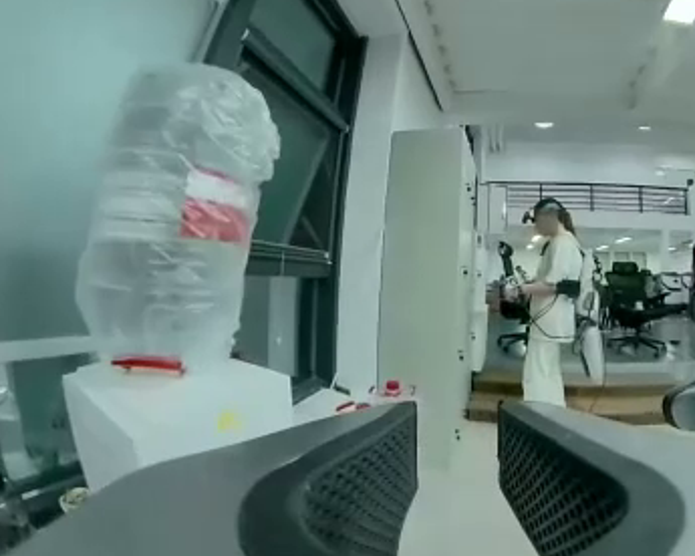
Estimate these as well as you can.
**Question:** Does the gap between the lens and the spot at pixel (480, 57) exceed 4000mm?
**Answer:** No

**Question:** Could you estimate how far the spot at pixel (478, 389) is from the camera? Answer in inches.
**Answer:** 91in

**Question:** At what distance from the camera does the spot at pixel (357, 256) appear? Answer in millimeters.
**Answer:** 1761mm

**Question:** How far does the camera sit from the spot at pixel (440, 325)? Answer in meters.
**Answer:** 1.52m

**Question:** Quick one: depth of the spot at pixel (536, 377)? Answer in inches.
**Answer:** 63in

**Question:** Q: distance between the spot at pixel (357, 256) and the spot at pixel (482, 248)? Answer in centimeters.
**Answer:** 110cm

